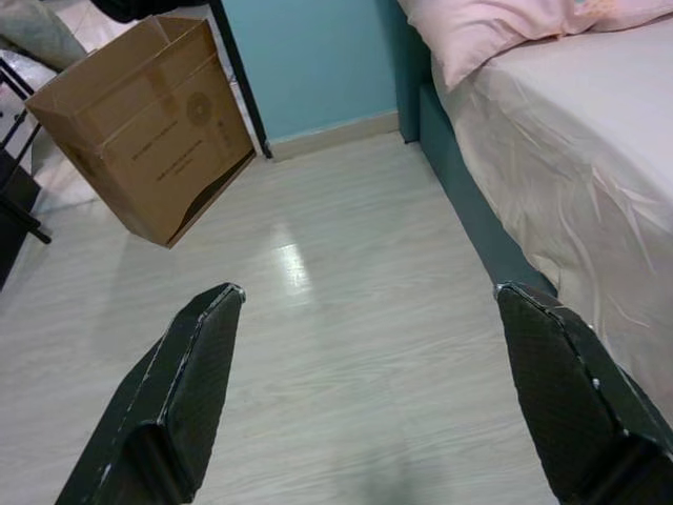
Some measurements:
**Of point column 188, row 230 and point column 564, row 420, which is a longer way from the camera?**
point column 188, row 230

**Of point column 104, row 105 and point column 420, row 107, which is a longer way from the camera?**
point column 420, row 107

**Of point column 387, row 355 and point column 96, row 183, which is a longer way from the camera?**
point column 96, row 183

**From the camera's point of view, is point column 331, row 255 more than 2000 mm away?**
no

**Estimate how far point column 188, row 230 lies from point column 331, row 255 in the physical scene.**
433 mm

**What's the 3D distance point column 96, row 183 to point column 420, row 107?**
860 mm

